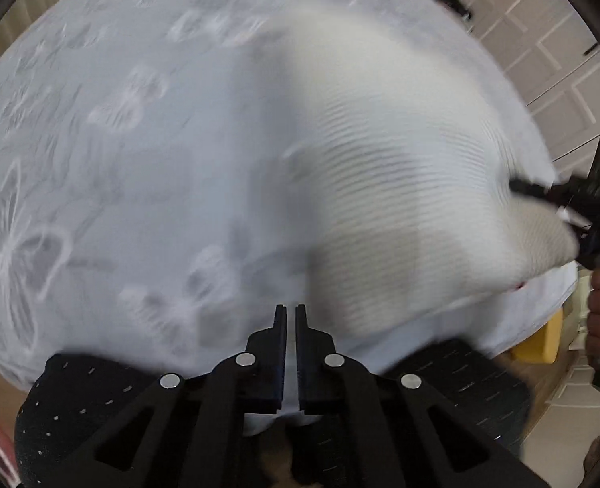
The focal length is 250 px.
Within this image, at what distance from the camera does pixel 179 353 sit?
0.383 ft

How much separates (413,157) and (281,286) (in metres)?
0.125

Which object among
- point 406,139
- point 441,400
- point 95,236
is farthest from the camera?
point 406,139

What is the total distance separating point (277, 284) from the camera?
13.4 cm

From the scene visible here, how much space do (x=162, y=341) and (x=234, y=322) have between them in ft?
0.146

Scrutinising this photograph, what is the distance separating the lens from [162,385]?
0.059 metres

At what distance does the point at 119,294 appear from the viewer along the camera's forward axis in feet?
0.372

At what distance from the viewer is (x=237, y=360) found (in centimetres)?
7.3

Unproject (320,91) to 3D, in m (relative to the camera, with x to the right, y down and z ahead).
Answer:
(0.017, -0.118, 0.165)

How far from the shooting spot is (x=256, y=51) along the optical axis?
0.576 ft

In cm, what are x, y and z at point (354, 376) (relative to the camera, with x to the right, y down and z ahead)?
(1.7, 4.1, 6.7)

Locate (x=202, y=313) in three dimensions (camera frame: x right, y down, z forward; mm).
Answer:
(-53, 38, 125)

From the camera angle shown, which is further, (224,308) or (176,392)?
(224,308)

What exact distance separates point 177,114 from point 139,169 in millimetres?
50

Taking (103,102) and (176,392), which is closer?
(176,392)

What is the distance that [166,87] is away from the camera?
0.149m

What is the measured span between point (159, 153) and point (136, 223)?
1.96 inches

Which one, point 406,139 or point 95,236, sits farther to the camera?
point 406,139

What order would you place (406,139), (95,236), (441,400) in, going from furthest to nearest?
(406,139)
(95,236)
(441,400)

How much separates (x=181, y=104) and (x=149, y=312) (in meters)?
0.147

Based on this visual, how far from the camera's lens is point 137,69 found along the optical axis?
0.146 metres

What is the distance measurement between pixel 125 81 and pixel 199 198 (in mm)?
150

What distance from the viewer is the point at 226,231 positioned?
0.136 meters
